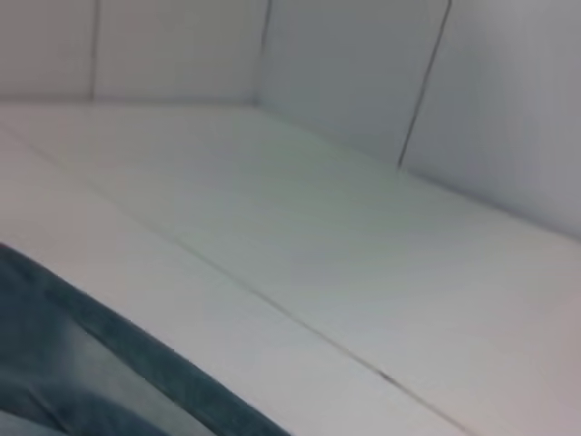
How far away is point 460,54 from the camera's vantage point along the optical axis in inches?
36.49

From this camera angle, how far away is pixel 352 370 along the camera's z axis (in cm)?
42.0

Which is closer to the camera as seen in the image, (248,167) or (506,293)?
(506,293)

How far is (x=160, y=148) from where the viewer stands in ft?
2.69

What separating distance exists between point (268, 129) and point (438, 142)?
32.8 cm

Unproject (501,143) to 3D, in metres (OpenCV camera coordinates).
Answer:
(0.340, -0.127, 0.916)

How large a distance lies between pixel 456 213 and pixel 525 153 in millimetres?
162

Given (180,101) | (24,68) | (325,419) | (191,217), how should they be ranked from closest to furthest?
(325,419) < (191,217) < (24,68) < (180,101)

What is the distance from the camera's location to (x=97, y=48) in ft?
2.91

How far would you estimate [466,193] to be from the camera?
966 mm

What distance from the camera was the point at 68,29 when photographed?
841 mm

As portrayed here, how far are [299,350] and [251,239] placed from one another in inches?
7.66

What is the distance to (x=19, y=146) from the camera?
0.69 m

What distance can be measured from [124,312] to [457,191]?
0.70m

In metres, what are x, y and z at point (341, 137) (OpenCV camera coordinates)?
(0.091, -0.163, 1.093)

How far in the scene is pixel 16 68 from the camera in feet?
2.69

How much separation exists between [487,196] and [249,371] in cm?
67.7

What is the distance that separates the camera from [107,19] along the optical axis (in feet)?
2.88

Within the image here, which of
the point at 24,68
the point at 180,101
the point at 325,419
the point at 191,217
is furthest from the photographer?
the point at 180,101

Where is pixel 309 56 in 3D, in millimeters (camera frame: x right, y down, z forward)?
(26, -325, 1102)

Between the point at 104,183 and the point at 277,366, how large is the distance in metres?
0.35

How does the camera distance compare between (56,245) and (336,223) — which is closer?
(56,245)
